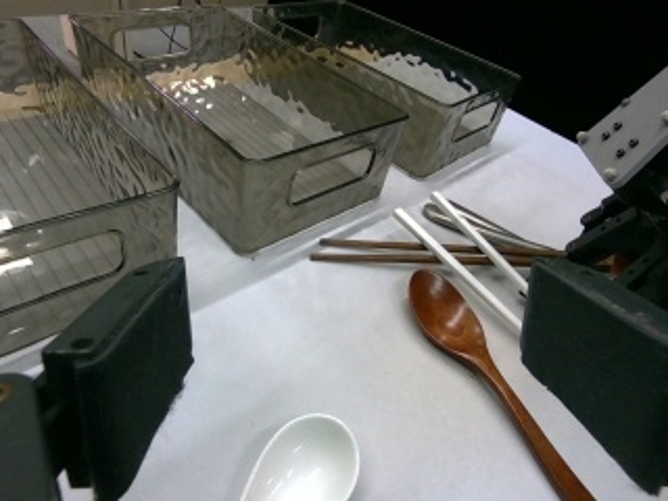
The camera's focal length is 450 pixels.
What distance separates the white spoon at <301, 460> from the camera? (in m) The white spoon at <301, 460> appears at a camera distance of 0.204 m.
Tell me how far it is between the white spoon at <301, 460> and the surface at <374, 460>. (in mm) Measured in 3D, the distance from the white spoon at <301, 460> to the surface at <374, 460> is 41 mm.
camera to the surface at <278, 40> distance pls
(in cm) The surface at <278, 40> has a depth from the camera of 42.7 cm.
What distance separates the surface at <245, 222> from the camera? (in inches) The camera is separated from the surface at <245, 222> by 11.4 in.
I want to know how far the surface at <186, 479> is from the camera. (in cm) In camera coordinates, the surface at <186, 479> has a depth of 20.0 cm.
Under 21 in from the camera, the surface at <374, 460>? yes
